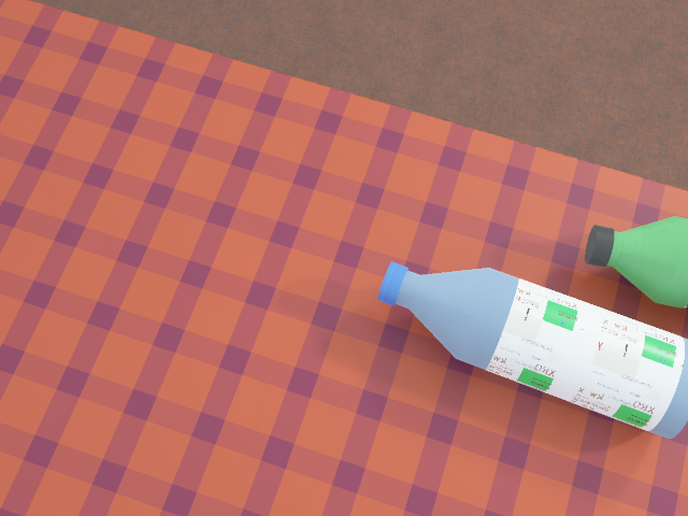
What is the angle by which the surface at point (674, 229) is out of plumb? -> 53°.
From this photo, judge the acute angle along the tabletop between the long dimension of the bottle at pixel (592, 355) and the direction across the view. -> 22°.
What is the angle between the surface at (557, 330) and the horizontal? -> 5°.
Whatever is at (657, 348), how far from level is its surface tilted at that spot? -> 17°.
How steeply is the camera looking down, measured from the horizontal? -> 68°.
